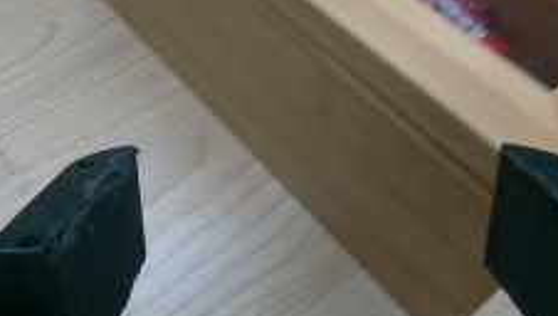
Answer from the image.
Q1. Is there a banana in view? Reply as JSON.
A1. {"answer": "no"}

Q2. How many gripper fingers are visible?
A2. Two gripper fingers are visible.

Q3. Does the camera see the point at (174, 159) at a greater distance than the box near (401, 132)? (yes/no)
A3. yes

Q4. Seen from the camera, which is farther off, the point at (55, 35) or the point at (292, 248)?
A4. point at (55, 35)

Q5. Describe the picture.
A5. Dark gripper fingers are over a pale wood-grain surface beside a wooden edge like that of a box or drawer, with something red partly visible at the top right.

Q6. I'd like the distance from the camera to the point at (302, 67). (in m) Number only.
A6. 0.158

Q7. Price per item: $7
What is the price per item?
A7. The price per item is $7.

